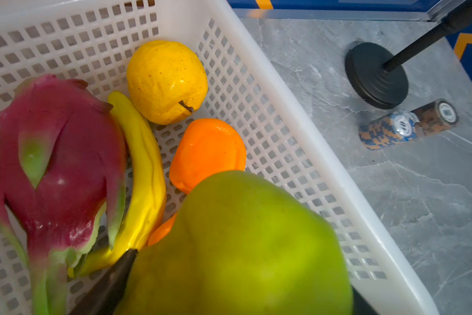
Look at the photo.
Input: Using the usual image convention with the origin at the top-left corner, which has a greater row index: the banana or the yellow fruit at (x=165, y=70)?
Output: The banana
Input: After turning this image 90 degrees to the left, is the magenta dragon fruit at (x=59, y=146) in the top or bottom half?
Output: Bottom
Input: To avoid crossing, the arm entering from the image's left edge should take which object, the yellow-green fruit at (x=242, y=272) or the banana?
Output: The banana
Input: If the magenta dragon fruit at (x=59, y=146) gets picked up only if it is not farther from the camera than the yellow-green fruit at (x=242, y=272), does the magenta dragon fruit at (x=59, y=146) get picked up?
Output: No
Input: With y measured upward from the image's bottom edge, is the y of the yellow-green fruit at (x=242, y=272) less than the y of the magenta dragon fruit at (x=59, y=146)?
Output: Yes
